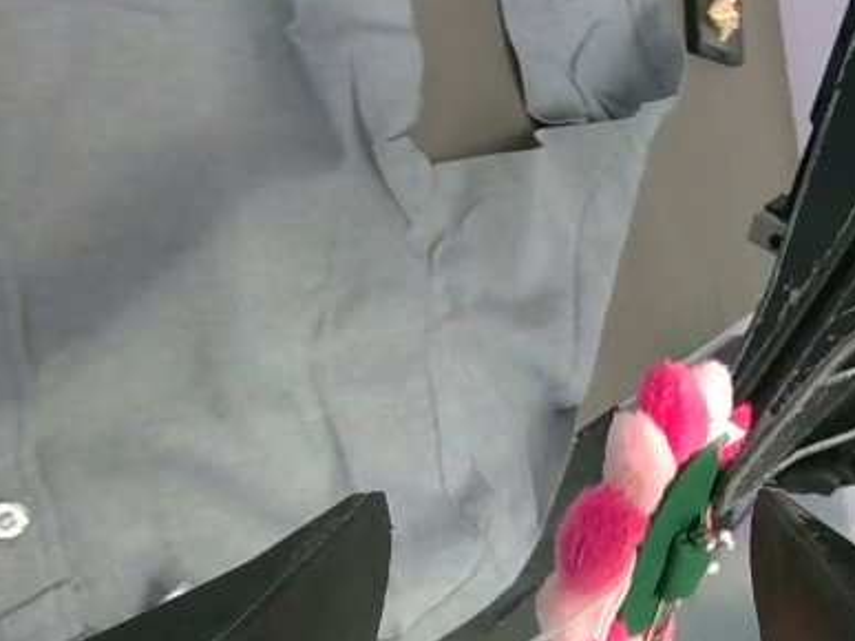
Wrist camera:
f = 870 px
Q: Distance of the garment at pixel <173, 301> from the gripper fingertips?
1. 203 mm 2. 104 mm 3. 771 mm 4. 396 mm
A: 1
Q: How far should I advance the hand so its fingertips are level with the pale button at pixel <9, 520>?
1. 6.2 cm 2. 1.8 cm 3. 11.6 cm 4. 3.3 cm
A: 1
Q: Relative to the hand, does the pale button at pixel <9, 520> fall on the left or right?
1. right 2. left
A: 2
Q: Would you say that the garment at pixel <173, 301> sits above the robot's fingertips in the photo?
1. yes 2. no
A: 1
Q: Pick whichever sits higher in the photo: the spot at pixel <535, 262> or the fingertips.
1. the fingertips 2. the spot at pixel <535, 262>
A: 2
